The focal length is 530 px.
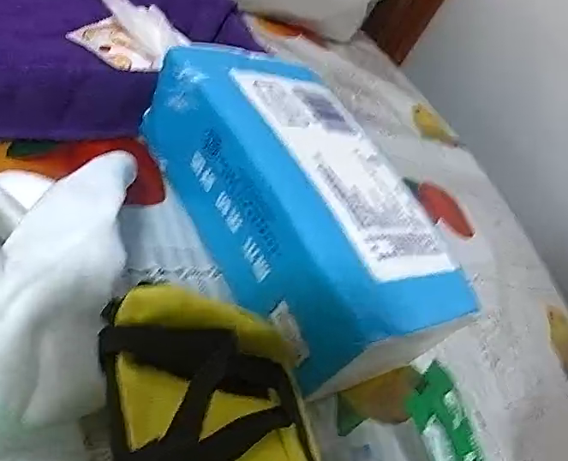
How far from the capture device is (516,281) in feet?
1.282

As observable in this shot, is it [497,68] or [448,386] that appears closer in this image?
[448,386]

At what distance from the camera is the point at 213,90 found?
211 millimetres

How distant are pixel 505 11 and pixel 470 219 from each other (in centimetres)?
38.8

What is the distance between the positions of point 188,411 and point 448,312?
0.371 ft

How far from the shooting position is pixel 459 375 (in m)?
0.269

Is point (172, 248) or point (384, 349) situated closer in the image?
point (384, 349)

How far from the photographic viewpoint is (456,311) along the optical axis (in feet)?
0.659

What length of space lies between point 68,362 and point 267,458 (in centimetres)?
6.4

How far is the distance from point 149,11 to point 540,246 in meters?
0.506

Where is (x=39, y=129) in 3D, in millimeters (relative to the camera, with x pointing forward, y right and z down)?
(216, -104, -50)

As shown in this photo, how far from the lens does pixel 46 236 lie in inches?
5.84

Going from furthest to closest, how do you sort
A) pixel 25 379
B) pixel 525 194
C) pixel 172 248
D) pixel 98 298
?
pixel 525 194 > pixel 172 248 > pixel 98 298 > pixel 25 379

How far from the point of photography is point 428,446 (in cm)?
17.4

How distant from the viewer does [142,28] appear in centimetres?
30.3

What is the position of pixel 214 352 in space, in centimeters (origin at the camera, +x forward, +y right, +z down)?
(14.7, -2.0, 3.5)

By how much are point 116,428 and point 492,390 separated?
0.229 meters

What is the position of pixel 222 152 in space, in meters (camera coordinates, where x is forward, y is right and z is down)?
(0.207, -0.023, -0.031)

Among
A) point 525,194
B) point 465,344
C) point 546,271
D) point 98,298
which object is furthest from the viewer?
point 525,194

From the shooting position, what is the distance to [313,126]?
0.228 m

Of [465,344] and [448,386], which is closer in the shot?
[448,386]

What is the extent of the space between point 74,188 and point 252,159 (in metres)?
0.064

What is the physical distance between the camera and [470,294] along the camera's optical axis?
0.712 ft
